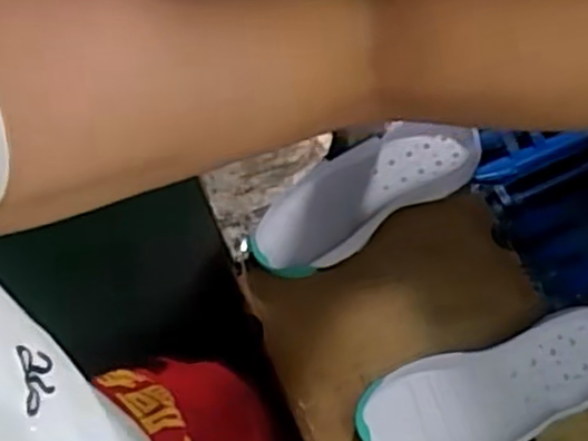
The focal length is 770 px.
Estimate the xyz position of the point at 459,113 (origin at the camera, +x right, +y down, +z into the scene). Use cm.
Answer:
(7.0, -4.5, 31.7)

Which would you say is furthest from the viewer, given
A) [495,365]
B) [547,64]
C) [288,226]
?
[288,226]

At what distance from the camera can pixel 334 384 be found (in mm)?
686

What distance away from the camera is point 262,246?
2.374 feet

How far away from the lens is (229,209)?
0.775 m

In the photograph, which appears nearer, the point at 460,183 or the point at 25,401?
the point at 25,401

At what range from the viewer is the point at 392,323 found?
71.1 cm

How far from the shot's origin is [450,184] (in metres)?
0.741

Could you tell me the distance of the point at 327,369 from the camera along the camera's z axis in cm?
69.1

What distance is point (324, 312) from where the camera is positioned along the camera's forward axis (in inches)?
28.37

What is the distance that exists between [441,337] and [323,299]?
11.5 cm

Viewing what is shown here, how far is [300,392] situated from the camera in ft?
2.245

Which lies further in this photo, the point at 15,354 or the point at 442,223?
the point at 442,223

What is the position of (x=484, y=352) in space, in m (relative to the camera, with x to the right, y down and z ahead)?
(0.164, 0.112, 0.650)

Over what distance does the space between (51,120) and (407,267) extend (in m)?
0.525

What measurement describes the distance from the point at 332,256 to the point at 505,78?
16.77 inches

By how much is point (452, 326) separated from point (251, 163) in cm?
26.3

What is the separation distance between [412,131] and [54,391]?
0.564 metres

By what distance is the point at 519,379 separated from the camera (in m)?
0.643

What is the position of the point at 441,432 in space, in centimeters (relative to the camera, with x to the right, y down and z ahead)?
(12.2, 17.3, 62.9)

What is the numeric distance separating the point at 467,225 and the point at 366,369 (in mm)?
167

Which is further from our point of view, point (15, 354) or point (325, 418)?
point (325, 418)

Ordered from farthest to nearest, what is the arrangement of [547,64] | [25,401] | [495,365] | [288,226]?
[288,226] → [495,365] → [547,64] → [25,401]
